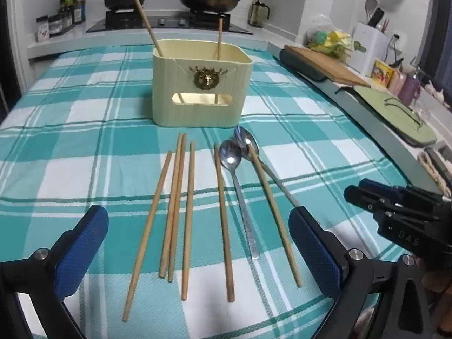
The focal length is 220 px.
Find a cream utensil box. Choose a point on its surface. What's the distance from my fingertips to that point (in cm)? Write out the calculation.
Where the fingertips would meet: at (196, 202), depth ≈ 13.1 cm
Cream utensil box: at (198, 90), depth ≈ 32.9 cm
Forward = object depth - fingertip depth = 32.9 - 13.1 = 19.8 cm
Right of the fingertips ≈ 0.2 cm
Down from the fingertips ≈ -12.1 cm
Straight-line distance = √(forward² + right² + down²) = √(19.8² + 0.2² + (-12.1)²) = 23.2 cm
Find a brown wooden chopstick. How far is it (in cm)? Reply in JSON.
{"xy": [168, 156], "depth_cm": 31.1}
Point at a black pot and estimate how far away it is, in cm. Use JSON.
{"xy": [115, 0], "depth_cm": 78.8}
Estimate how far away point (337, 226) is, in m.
0.24
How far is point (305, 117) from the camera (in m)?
0.45
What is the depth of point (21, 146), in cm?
28.9
